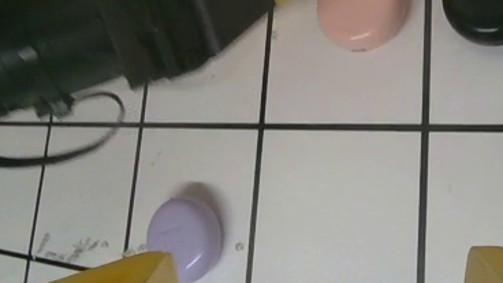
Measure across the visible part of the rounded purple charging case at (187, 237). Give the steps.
Physical size ≈ 4.7 cm
Edges: (159, 208), (214, 265)
Apparent size = sqrt((214 - 159)^2 + (265 - 208)^2) = 79 px
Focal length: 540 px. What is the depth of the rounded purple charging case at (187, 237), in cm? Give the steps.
Distance from the camera = focal length * physical size / apparent size = 540 * 4.7 / 79 = 32.1 cm
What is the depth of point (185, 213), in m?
0.312
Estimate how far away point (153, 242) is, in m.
0.318
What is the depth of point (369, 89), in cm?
29.2
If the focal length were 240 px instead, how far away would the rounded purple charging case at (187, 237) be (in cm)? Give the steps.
Distance from the camera = focal length * physical size / apparent size = 240 * 4.7 / 79 = 14.3 cm
